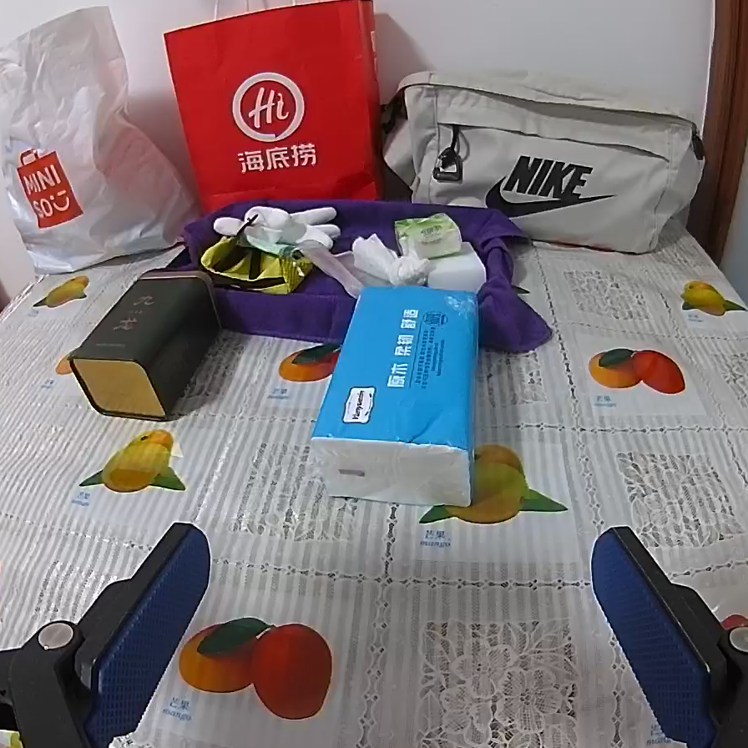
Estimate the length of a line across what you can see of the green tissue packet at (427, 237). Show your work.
True size ≈ 5.6 cm
Edge pixels: (398, 243), (460, 232)
Apparent size = √((460 − 398)² + (243 − 232)²) = 63 px
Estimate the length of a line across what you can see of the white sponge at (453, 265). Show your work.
True size ≈ 4.8 cm
Edge pixels: (430, 262), (485, 271)
Apparent size = √((485 − 430)² + (271 − 262)²) = 56 px
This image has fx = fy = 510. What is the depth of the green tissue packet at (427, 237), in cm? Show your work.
Depth = focal length × true size ÷ apparent size = 510 × 5.6 ÷ 63 = 45.3 cm
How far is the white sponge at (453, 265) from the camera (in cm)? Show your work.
Depth = focal length × true size ÷ apparent size = 510 × 4.8 ÷ 56 = 43.7 cm
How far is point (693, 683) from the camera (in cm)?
6.1
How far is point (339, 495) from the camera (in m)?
0.310
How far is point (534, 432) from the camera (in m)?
0.345
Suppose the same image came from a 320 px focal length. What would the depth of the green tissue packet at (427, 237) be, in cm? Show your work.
Depth = focal length × true size ÷ apparent size = 320 × 5.6 ÷ 63 = 28.4 cm
